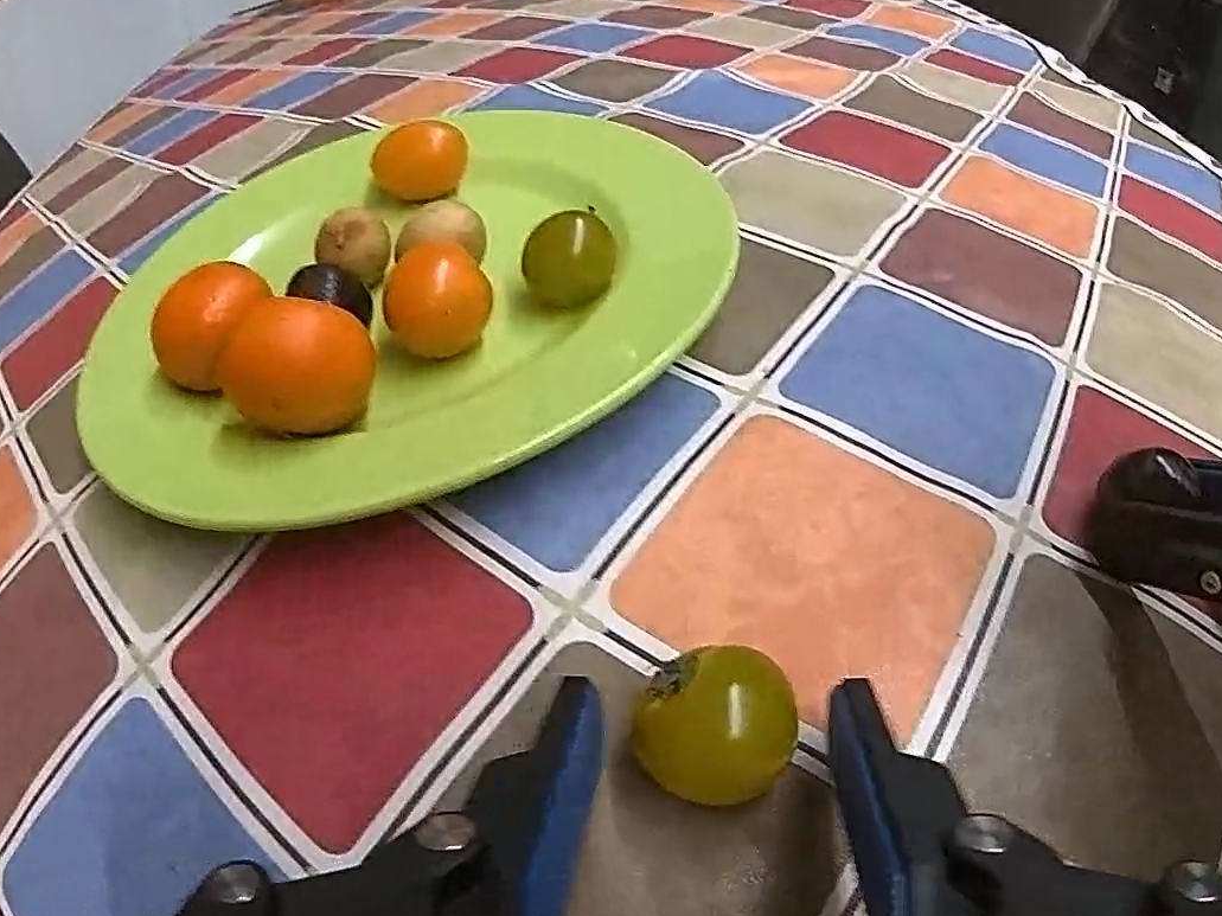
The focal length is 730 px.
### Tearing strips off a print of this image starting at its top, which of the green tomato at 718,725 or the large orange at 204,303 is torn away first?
The large orange

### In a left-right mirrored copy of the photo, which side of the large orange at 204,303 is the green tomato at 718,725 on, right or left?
Left

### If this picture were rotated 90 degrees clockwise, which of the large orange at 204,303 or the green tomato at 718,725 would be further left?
The green tomato

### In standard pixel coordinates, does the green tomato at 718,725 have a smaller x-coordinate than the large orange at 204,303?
No

